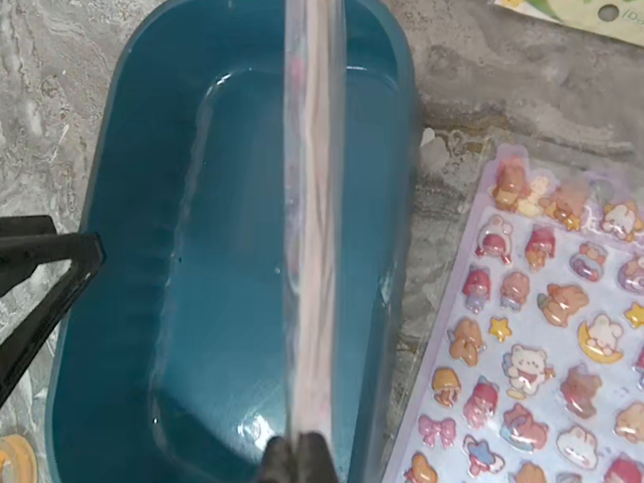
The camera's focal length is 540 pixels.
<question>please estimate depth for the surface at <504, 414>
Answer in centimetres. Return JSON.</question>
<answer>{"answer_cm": 24.8}</answer>
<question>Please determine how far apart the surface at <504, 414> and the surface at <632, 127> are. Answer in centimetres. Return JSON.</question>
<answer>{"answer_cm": 12.8}</answer>
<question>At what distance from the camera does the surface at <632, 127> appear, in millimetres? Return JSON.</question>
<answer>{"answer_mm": 231}</answer>
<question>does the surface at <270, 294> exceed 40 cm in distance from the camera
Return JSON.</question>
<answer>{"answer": false}</answer>
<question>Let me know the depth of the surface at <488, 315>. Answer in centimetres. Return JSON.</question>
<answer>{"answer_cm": 25.3}</answer>
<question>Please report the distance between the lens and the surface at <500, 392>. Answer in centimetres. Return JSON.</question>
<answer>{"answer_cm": 25.0}</answer>
